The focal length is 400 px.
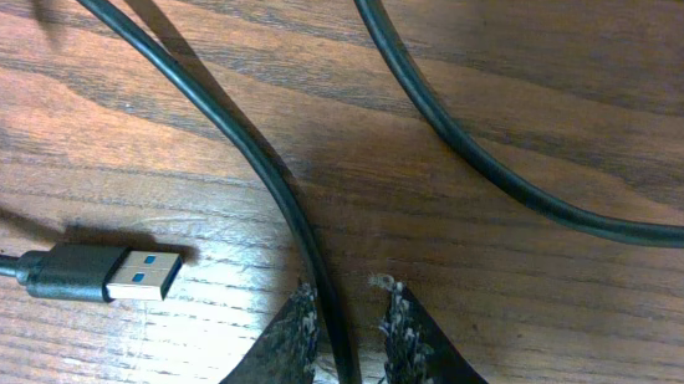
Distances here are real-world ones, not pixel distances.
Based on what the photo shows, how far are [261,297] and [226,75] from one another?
0.055 meters

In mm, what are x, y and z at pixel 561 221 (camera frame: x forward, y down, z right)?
(93, 7, 51)

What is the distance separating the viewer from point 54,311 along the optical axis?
10.4 cm

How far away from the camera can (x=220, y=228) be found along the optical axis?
0.099m

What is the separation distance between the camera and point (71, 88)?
0.326ft

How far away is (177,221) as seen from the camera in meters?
0.100

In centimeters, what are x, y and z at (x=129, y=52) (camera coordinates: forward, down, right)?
(9.8, -3.4, -5.2)

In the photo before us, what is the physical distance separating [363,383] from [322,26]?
0.087 m

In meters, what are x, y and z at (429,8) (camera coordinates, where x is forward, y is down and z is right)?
(0.092, -0.042, 0.020)

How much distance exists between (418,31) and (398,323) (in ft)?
0.212

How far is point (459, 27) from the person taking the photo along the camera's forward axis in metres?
0.091

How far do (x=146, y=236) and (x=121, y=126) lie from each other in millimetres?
28

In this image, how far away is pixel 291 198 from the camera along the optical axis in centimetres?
9.6

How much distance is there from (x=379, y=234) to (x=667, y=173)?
0.067m

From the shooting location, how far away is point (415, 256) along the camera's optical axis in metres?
0.096

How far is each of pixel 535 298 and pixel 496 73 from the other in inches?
2.10

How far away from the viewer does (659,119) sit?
0.090 metres

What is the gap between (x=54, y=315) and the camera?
10.4 cm
